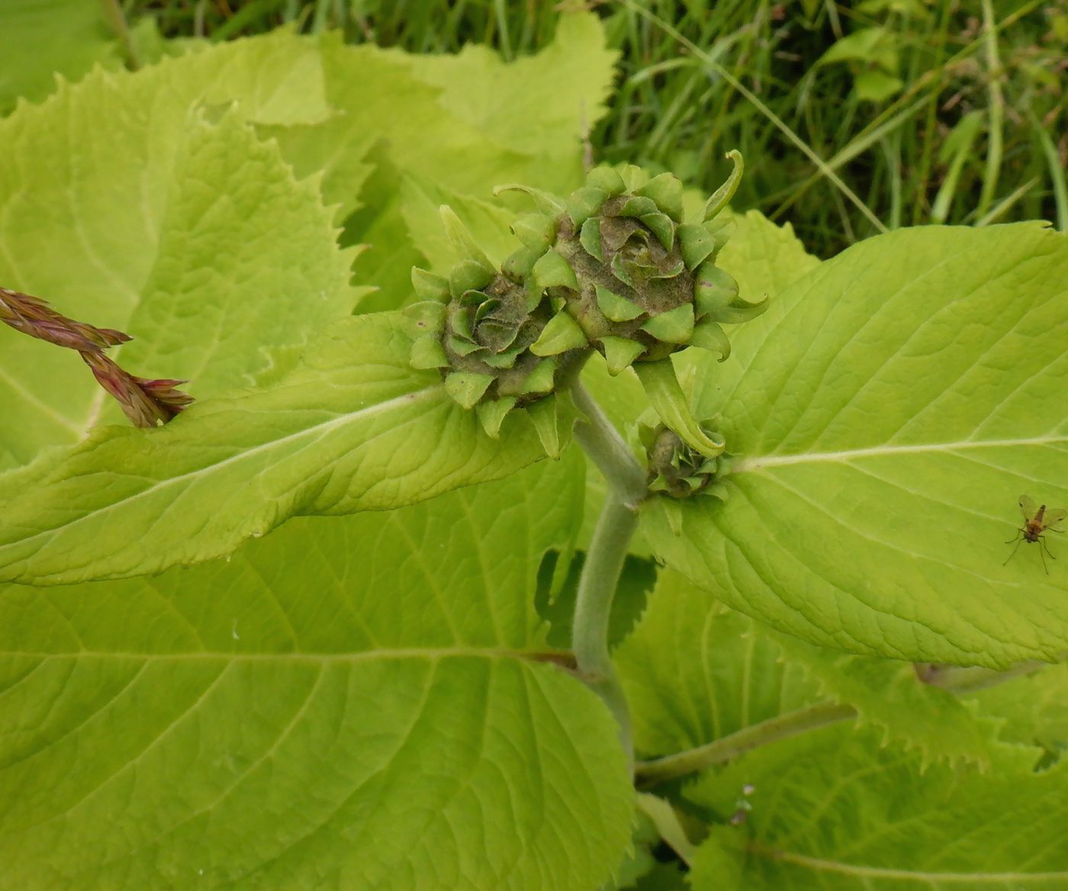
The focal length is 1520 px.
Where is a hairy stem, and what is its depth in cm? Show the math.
Pixel: (603, 557)
Edges: (587, 394), (629, 762)
Apparent size = √((629 - 587)² + (762 - 394)²) = 370 px
Physical size ≈ 6.1 cm
Depth = focal length × physical size / apparent size = 1520 × 6.1 / 370 = 25.1 cm
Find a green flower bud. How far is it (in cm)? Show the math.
Pixel: (635, 265)
Edges: (517, 224), (763, 310)
Apparent size = √((763 - 517)² + (310 - 224)²) = 261 px
Physical size ≈ 3.3 cm
Depth = focal length × physical size / apparent size = 1520 × 3.3 / 261 = 19.2 cm
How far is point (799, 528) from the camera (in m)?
0.226
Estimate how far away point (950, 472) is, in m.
0.226
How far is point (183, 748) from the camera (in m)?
0.260
